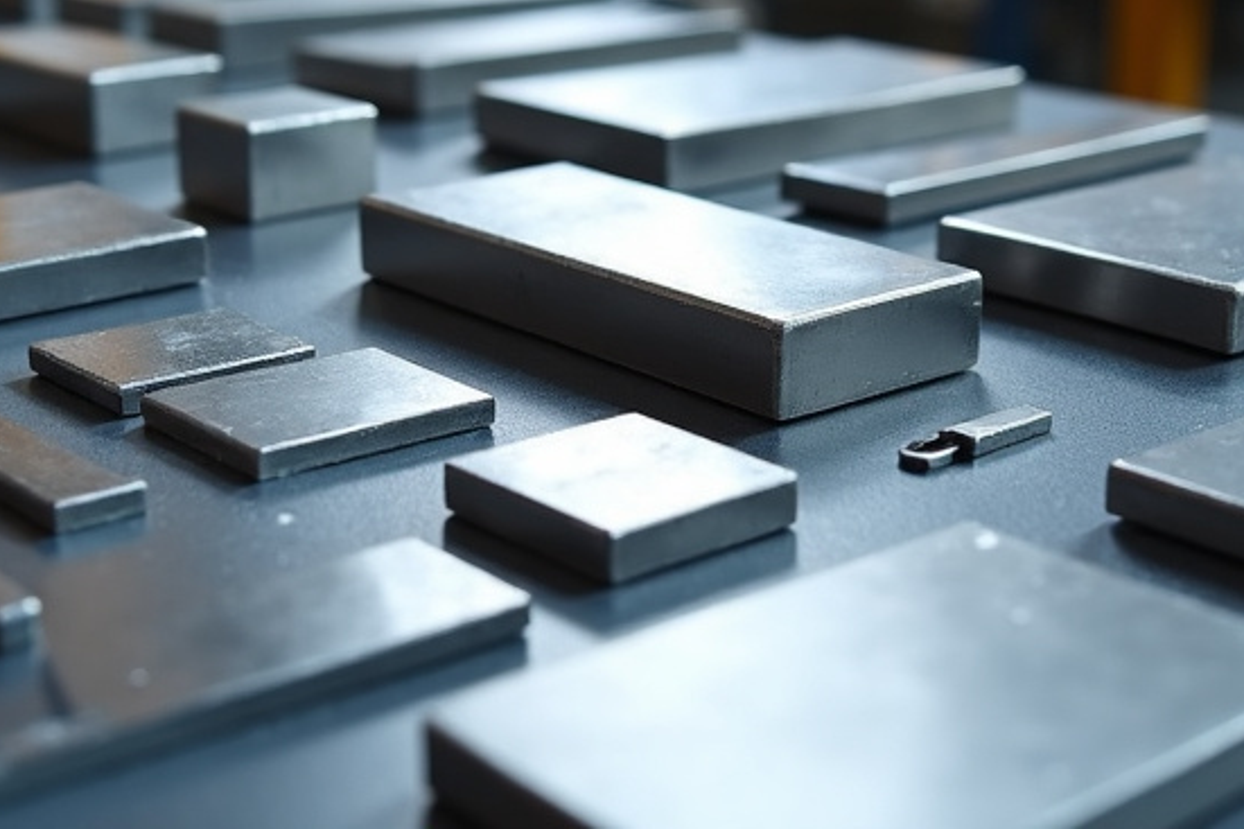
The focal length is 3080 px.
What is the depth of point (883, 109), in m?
0.881
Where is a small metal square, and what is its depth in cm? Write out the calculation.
Pixel: (622, 495)
Edges: (452, 491), (798, 500)
Apparent span = sqrt((798 - 452)^2 + (500 - 491)^2) = 346 px
Physical span: about 6.7 cm
Distance from the camera = focal length * physical span / apparent span = 3080 * 6.7 / 346 = 59.6 cm
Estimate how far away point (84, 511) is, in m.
0.601
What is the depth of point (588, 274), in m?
0.698
